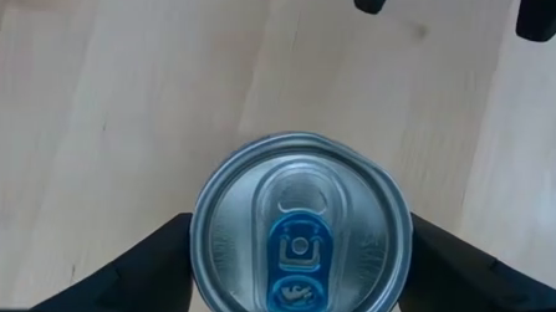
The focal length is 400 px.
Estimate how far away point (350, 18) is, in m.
0.232
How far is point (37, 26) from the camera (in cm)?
21.5
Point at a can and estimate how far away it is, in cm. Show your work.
Pixel: (302, 221)
Endpoints: (190, 241), (411, 241)
Span in pixels = 411 - 190 = 221 px
Physical span ~ 4.8 cm
Depth = focal length * physical span / span in pixels = 400 * 4.8 / 221 = 8.7 cm
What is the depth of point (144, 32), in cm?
22.1
